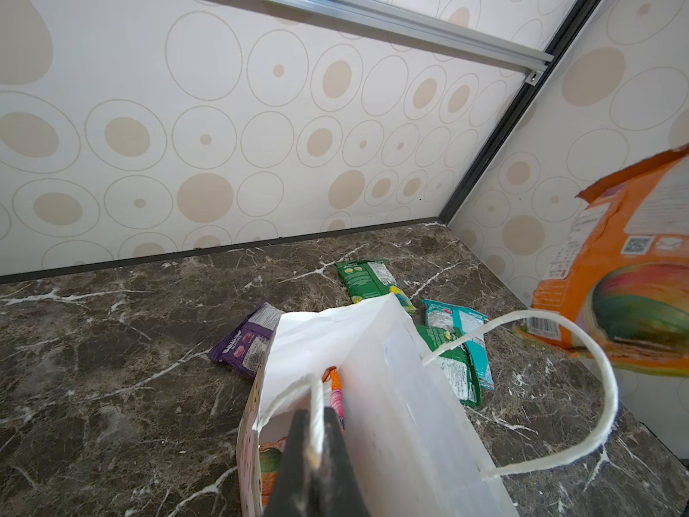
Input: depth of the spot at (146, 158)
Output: about 43.2 cm
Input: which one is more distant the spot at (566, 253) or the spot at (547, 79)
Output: the spot at (547, 79)
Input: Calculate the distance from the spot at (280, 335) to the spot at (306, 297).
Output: about 35.8 cm
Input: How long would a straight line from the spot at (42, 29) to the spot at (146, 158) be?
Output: about 17.1 cm
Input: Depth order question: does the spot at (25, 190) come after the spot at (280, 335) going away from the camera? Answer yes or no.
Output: yes
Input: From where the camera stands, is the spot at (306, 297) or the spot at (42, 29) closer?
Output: the spot at (42, 29)
